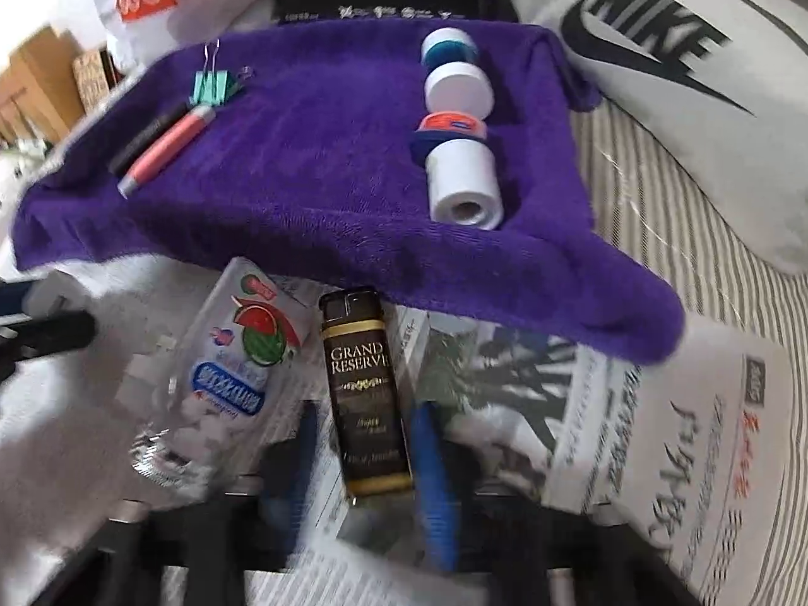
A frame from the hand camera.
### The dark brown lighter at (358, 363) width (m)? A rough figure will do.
0.02 m

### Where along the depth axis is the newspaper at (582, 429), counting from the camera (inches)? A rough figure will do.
5 in

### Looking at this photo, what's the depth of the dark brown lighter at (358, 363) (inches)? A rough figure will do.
5 in

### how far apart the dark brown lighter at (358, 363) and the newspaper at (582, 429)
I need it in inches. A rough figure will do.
3 in

